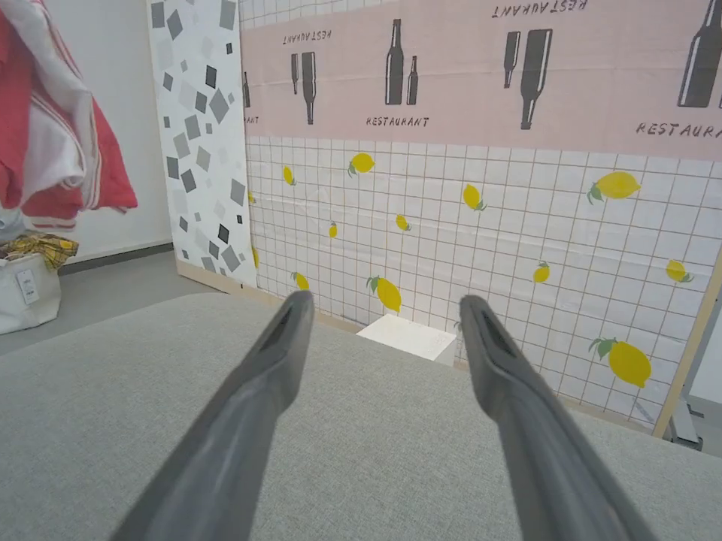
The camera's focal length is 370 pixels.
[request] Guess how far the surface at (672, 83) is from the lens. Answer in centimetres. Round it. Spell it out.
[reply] sixty-one centimetres
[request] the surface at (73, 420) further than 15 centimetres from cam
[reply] yep
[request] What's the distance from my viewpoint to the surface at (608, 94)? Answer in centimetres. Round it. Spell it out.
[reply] sixty-six centimetres
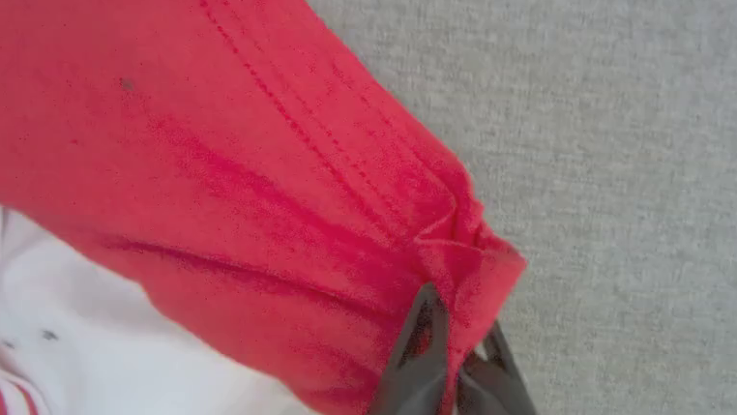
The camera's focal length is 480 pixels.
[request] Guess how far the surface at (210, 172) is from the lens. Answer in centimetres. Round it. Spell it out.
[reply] thirteen centimetres
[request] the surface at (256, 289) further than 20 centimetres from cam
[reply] nope
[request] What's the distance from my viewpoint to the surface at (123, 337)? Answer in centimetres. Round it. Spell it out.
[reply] thirteen centimetres
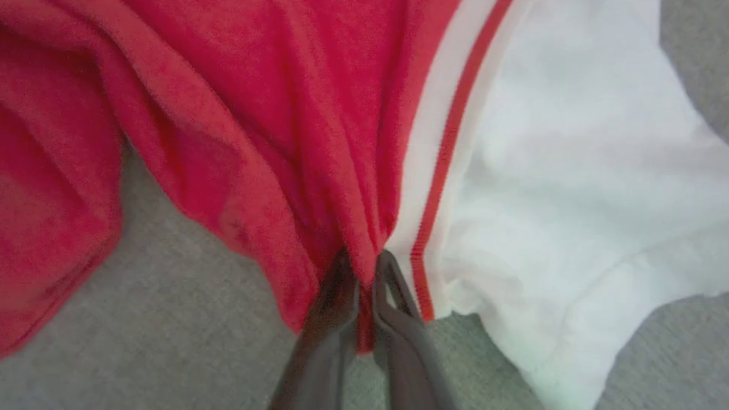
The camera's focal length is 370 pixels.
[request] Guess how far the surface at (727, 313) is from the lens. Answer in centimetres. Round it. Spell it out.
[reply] twelve centimetres
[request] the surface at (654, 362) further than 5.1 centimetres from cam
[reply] yep
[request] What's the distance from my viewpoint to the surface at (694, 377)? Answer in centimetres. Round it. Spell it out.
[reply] twelve centimetres
